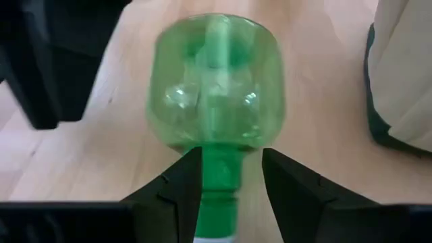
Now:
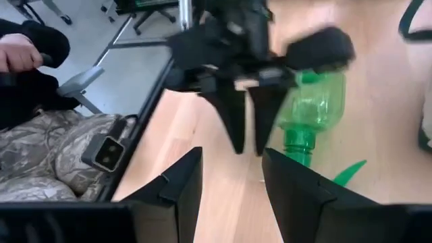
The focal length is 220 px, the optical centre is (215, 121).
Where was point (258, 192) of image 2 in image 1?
out of view
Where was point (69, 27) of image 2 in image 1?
out of view
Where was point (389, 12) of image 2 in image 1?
out of view
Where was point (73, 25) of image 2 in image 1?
out of view
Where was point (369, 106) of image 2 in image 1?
[303, 91]
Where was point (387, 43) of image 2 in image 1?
[310, 17]
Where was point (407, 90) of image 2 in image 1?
[342, 68]
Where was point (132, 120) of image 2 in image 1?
out of view
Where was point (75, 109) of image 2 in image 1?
out of view
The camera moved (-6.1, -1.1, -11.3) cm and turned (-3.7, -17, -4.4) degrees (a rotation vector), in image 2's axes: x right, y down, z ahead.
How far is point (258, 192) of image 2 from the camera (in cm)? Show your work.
In image 1: out of view, so can't triangulate
Estimated depth ≈ 25.7 cm
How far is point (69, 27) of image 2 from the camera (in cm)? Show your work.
In image 1: out of view, so can't triangulate
Estimated depth ≈ 227.1 cm
